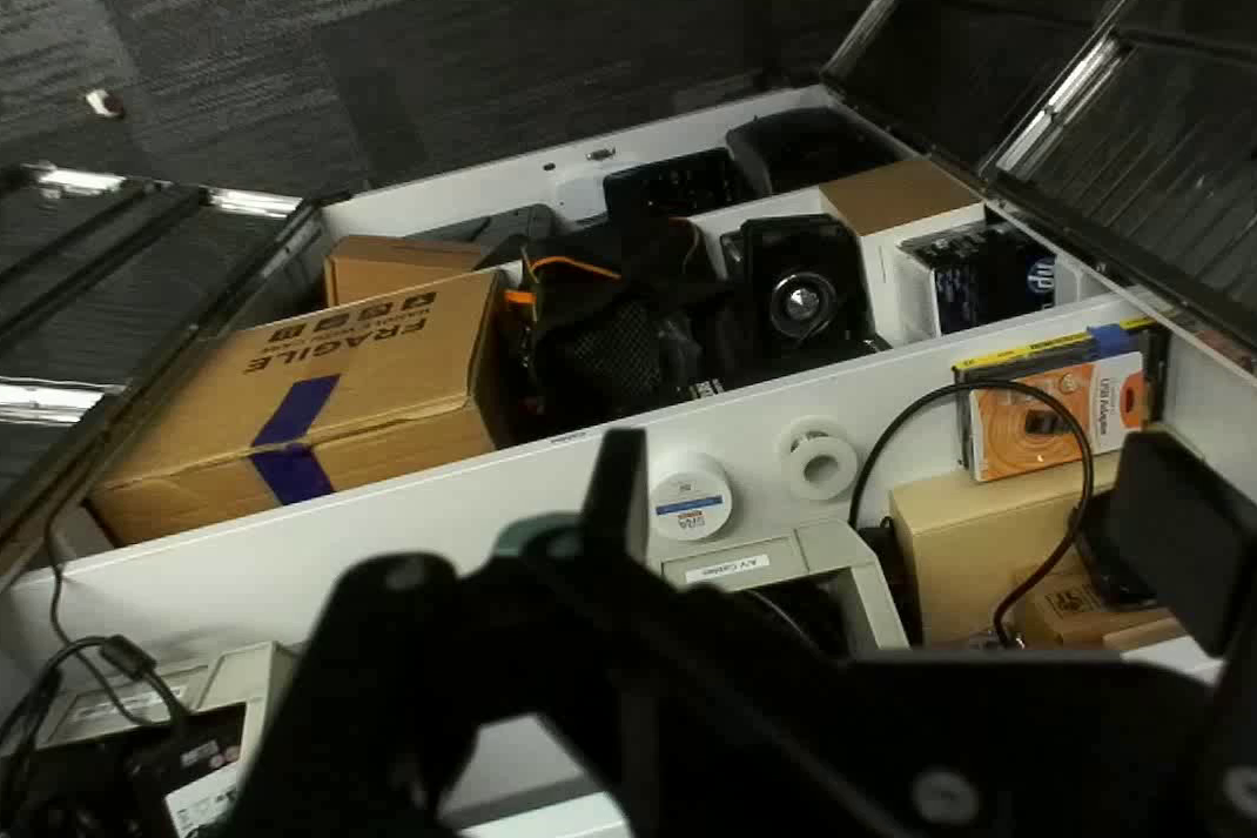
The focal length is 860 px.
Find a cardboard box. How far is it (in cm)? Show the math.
Position in the image: (977, 528)
Edge pixels: (908, 568), (1064, 530)
Apparent size = sqrt((1064 - 908)**2 + (568 - 530)**2) = 161 px
Actual size ~ 11.9 cm
Depth = focal length * actual size / apparent size = 860 * 11.9 / 161 = 63.6 cm
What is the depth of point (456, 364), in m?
0.703
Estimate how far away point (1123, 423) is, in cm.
61.9
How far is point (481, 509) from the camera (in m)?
0.648
